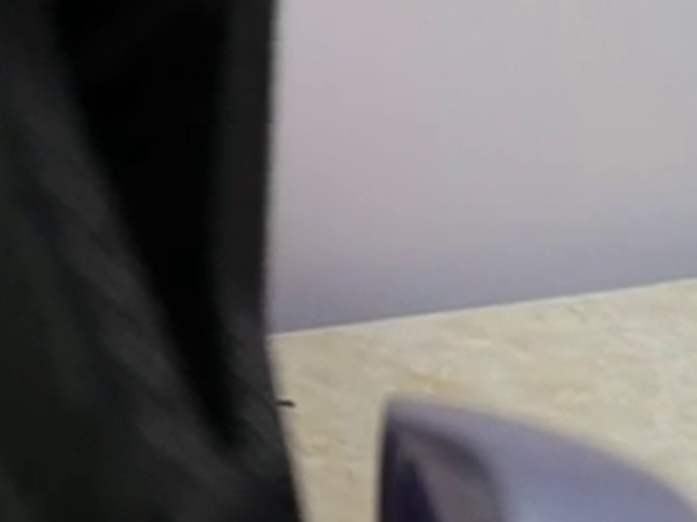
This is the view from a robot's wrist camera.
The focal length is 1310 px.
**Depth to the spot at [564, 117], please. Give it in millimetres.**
816

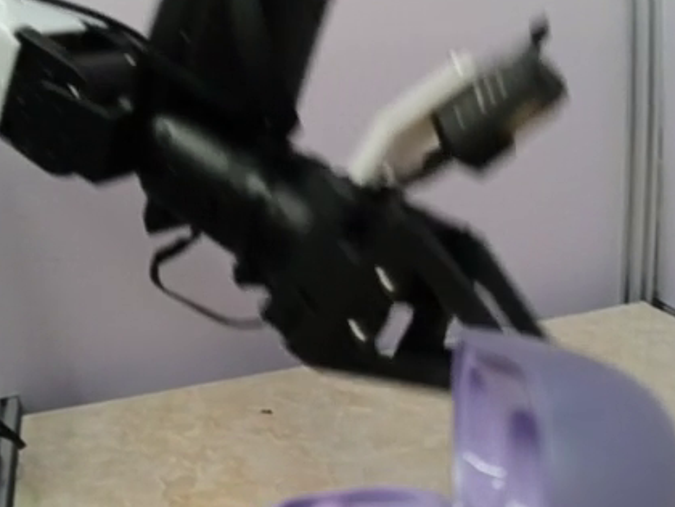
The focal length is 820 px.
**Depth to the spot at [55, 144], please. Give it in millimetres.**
378

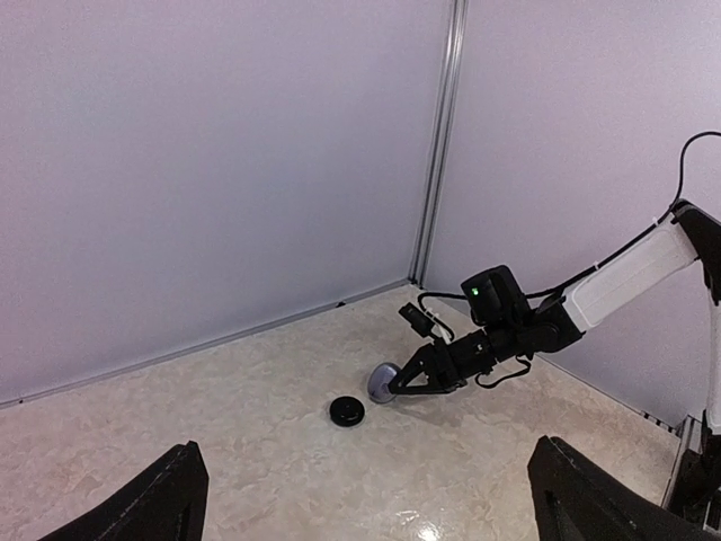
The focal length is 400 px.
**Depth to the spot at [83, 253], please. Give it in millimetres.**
478

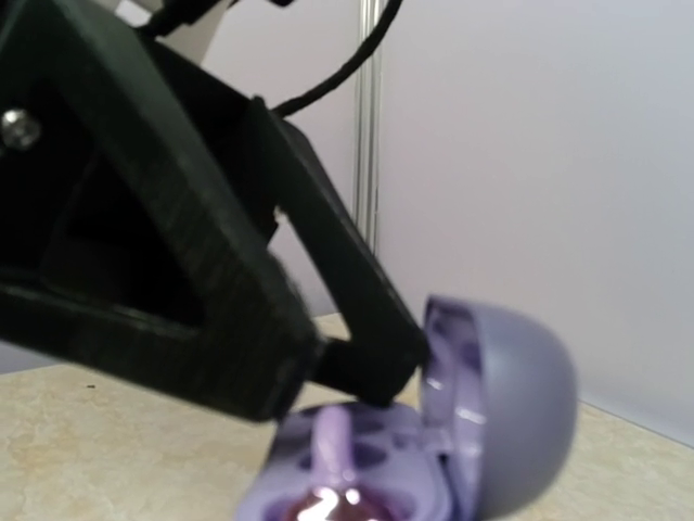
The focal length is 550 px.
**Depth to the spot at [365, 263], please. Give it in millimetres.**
115

